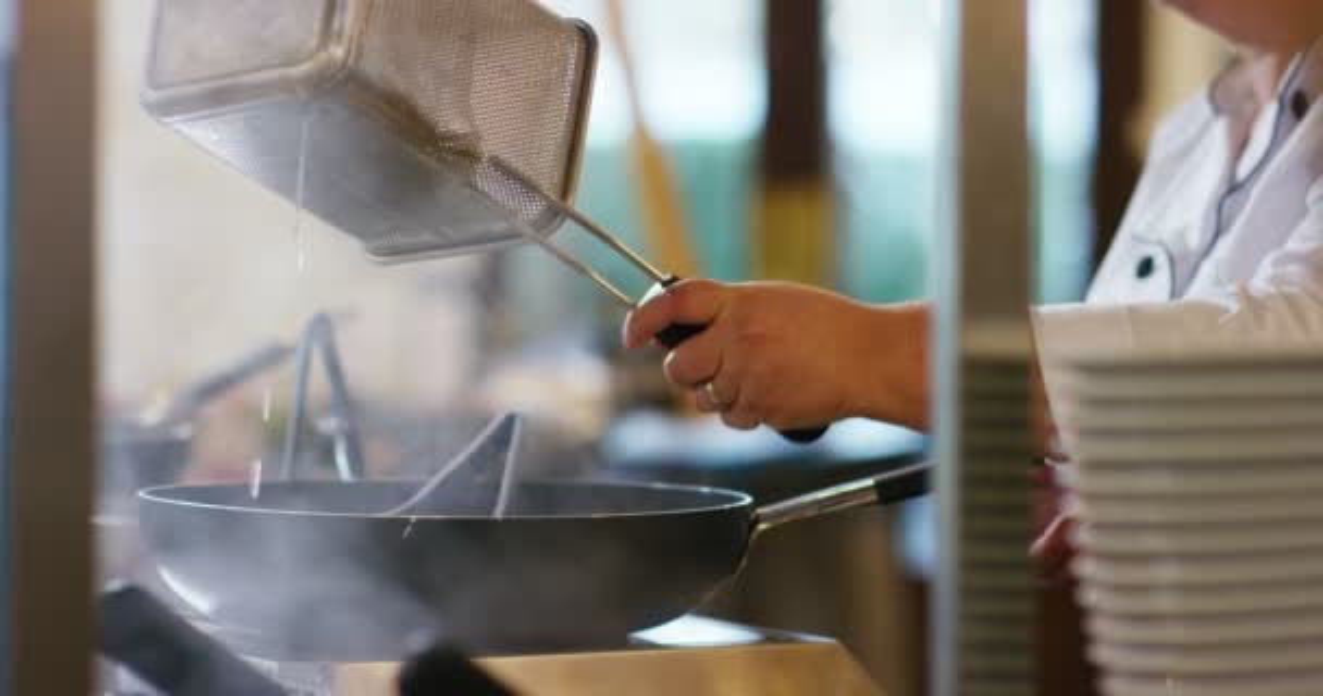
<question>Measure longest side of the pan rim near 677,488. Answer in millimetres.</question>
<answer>I'd put the pan rim near 677,488 at 309 millimetres.</answer>
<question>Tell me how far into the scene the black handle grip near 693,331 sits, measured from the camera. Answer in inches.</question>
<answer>It's 53.3 inches away.</answer>
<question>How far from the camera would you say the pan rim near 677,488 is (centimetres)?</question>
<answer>146.3 centimetres.</answer>
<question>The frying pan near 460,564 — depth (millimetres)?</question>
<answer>Around 1232 millimetres.</answer>
